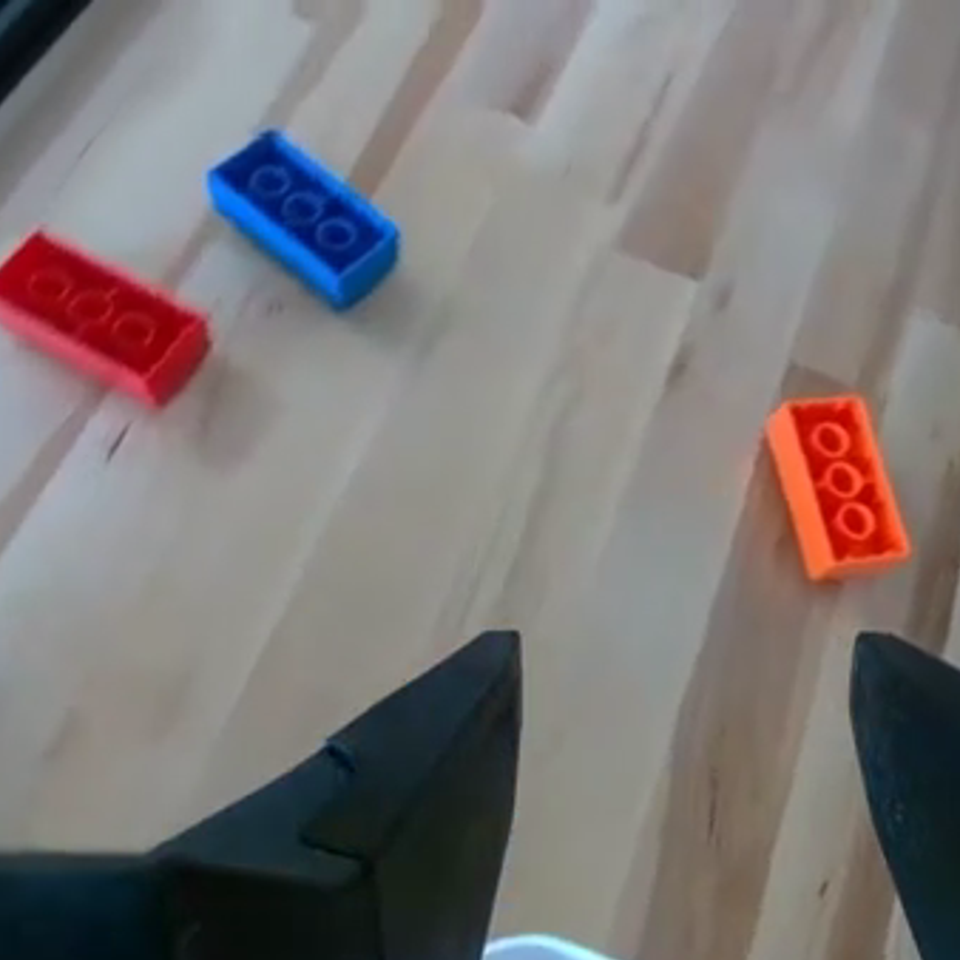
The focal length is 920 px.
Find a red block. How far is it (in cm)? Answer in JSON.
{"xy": [72, 302], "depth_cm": 30.4}
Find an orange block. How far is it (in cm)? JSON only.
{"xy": [822, 438], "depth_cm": 34.5}
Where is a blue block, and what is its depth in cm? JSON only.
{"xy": [299, 211], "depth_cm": 33.8}
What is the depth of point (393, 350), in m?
0.341
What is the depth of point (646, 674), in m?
0.315
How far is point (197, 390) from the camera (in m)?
0.321
